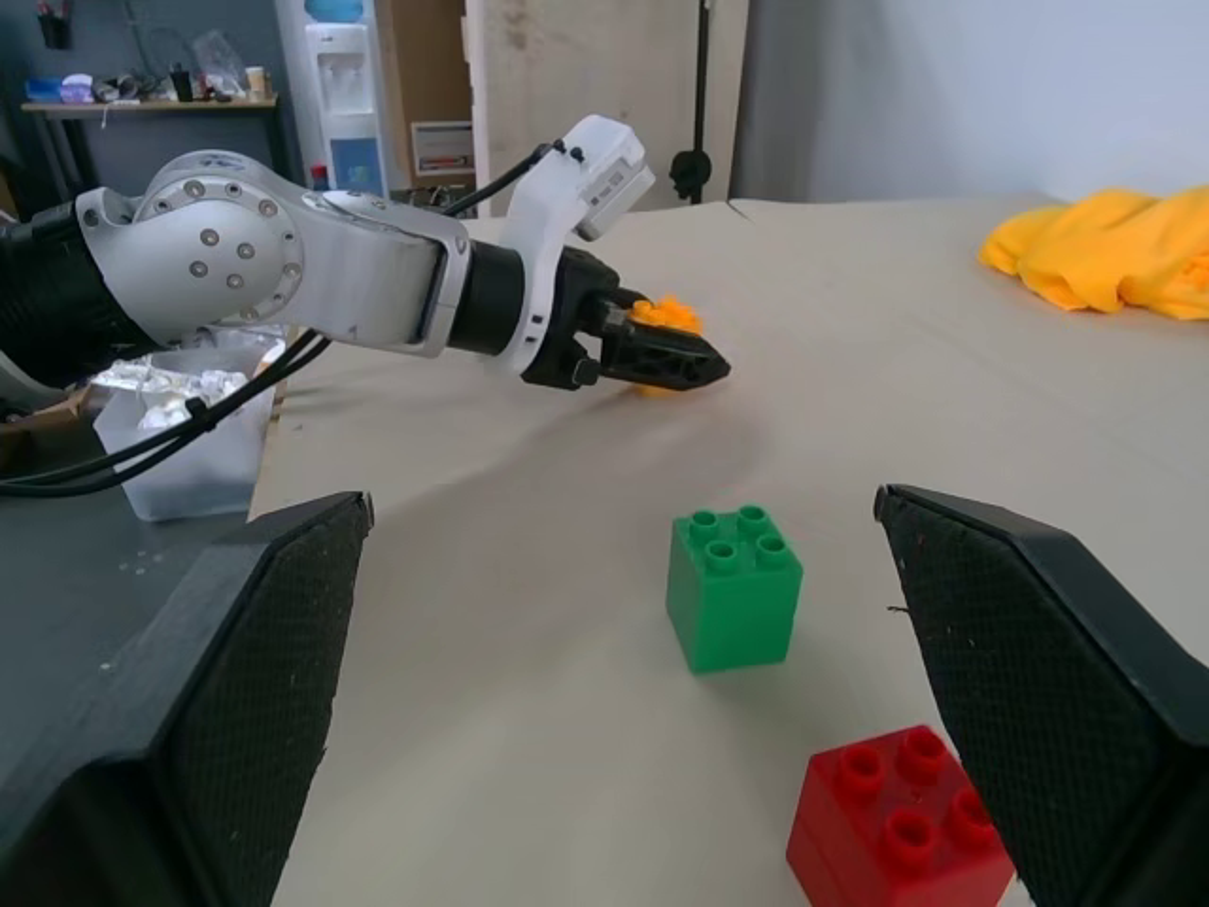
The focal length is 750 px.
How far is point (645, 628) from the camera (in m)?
0.25
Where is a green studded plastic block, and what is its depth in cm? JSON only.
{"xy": [732, 571], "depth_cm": 22.2}
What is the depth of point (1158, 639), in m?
0.06
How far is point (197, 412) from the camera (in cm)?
34.3
